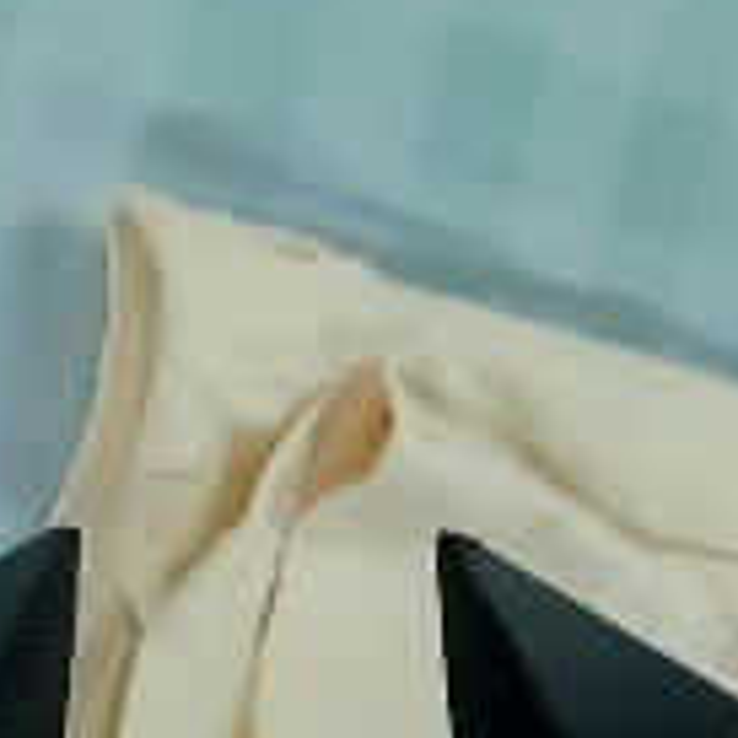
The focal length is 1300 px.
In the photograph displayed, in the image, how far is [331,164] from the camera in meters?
0.34

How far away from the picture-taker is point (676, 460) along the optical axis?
0.45 meters

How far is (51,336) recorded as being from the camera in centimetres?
30.6

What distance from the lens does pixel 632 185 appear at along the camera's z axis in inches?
15.82

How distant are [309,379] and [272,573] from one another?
0.188ft

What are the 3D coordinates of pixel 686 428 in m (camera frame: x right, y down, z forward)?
(0.107, 0.020, 0.447)

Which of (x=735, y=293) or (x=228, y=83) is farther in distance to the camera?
(x=735, y=293)

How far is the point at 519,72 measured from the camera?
366 millimetres

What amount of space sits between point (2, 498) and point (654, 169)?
22.1 centimetres

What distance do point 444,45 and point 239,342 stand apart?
9.7cm

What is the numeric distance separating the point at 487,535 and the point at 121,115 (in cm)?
18.1

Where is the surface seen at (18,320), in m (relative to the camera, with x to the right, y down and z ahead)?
(-0.082, -0.011, 0.301)

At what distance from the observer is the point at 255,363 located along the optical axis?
0.34 metres

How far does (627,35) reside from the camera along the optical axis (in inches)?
15.17

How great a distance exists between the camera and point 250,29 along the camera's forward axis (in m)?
0.32

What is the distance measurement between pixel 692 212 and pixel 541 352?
70 millimetres

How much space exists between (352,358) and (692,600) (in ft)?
0.61

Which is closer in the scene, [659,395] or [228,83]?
[228,83]

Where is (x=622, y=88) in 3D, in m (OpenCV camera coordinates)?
(0.075, -0.083, 0.389)

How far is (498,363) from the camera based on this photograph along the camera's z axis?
1.284ft
